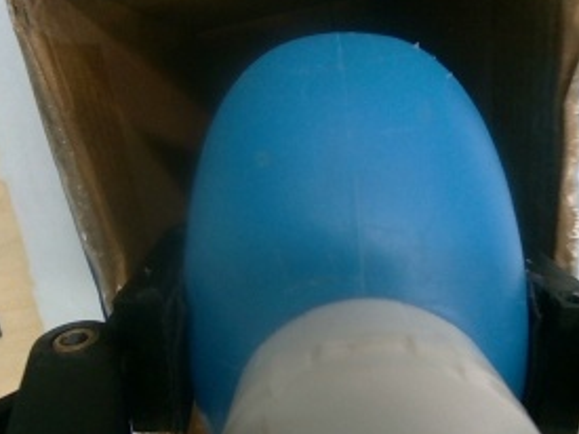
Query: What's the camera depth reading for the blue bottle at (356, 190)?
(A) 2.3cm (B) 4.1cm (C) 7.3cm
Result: (C) 7.3cm
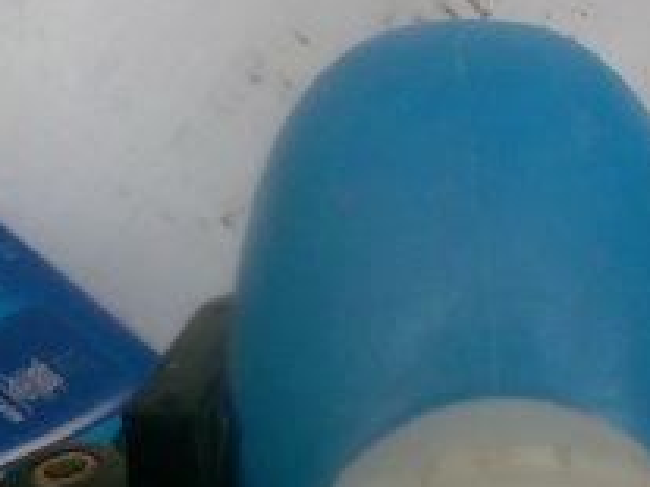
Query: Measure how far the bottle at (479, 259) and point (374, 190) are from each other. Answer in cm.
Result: 1.5cm
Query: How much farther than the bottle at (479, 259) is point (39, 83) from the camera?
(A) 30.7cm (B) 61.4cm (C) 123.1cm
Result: (A) 30.7cm
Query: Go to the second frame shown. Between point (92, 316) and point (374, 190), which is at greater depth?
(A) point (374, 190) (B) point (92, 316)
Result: (B) point (92, 316)
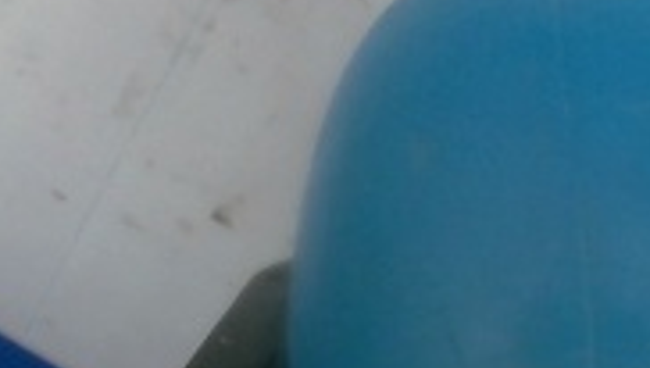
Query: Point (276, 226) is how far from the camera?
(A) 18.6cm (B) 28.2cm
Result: (B) 28.2cm
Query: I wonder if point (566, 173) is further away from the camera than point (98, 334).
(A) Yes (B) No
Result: (B) No
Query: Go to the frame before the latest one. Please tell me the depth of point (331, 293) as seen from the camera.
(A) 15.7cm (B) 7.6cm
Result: (B) 7.6cm
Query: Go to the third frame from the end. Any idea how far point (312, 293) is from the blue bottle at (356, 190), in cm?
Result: 1.8cm
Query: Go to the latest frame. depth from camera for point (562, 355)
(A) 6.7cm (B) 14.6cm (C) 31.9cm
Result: (A) 6.7cm
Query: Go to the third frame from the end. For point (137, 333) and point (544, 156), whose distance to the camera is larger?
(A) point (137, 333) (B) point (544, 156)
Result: (B) point (544, 156)
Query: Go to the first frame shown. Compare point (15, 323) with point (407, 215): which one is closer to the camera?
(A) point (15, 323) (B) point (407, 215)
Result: (B) point (407, 215)
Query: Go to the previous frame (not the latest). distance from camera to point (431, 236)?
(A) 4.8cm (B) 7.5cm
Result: (B) 7.5cm
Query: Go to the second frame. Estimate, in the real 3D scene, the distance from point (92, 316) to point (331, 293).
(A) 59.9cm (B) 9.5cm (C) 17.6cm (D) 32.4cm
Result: (D) 32.4cm
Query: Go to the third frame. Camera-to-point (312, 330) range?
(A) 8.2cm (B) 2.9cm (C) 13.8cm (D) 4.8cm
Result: (A) 8.2cm
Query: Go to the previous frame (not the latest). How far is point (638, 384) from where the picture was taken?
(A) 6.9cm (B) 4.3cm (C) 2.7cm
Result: (A) 6.9cm
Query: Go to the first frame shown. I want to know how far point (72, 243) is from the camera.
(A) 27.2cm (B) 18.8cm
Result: (A) 27.2cm
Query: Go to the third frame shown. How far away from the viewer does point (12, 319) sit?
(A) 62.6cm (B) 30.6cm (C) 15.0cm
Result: (B) 30.6cm
